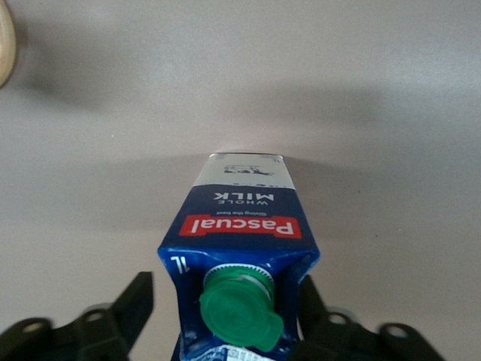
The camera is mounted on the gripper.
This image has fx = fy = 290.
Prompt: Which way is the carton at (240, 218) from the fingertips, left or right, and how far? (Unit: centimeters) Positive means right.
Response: 0.9

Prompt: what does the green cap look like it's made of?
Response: plastic

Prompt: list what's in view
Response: milk carton, black gripper fingers, part of a beige object at the left edge

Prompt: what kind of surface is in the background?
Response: plain light grey surface

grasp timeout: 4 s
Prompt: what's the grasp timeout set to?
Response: The grasp timeout is set to 4 s.

